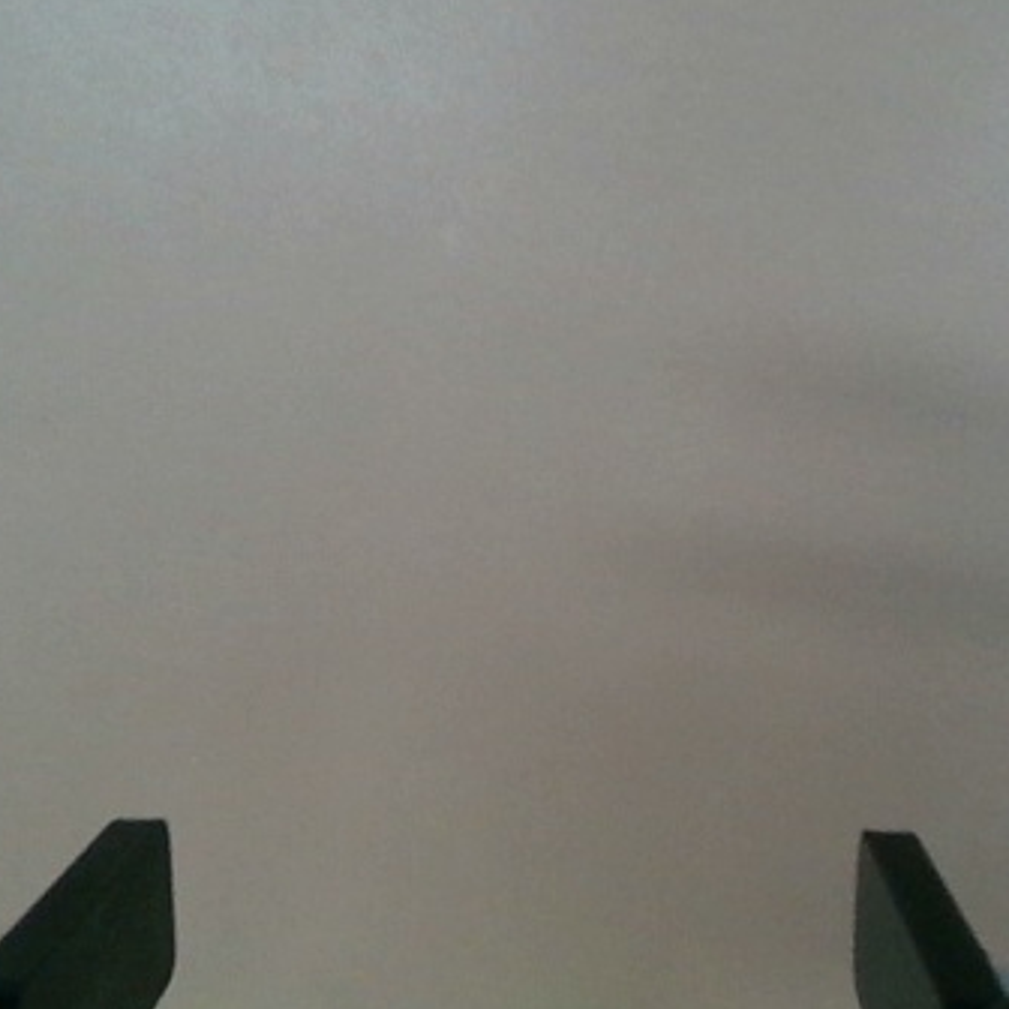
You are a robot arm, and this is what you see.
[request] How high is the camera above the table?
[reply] 56.7 centimeters
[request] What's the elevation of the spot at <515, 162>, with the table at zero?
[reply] 0.0 centimeters
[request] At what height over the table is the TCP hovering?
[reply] 41.9 centimeters
